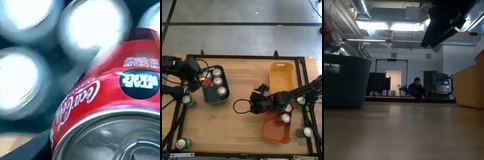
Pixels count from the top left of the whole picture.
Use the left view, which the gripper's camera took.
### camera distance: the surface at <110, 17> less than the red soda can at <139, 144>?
No.

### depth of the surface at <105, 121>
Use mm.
Approx. 76 millimetres.

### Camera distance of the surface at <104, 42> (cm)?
Approx. 22.6 centimetres.

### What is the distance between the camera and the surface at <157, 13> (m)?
Approx. 0.234 metres.

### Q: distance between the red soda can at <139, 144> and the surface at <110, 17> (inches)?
Approx. 6.8 inches.

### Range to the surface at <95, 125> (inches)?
Approx. 3.0 inches.

